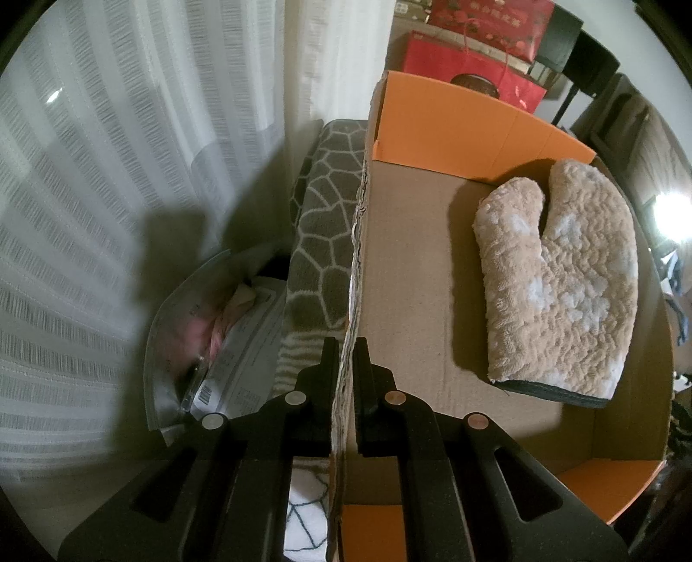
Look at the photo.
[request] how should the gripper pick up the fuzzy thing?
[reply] pinch a fold of the soft fabric near its edge and lift it straight up.
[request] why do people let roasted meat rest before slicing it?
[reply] resting helps the meat hold onto its juices so it stays moist when you cut it.
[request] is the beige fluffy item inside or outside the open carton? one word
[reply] inside
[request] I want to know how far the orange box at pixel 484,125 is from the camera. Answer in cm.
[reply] 17.8 centimeters.
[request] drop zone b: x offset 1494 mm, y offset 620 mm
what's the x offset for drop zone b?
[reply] 1494 mm
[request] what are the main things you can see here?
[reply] cardboard box, fuzzy mitt, patterned fabric, striped curtain, plastic bag, red bags
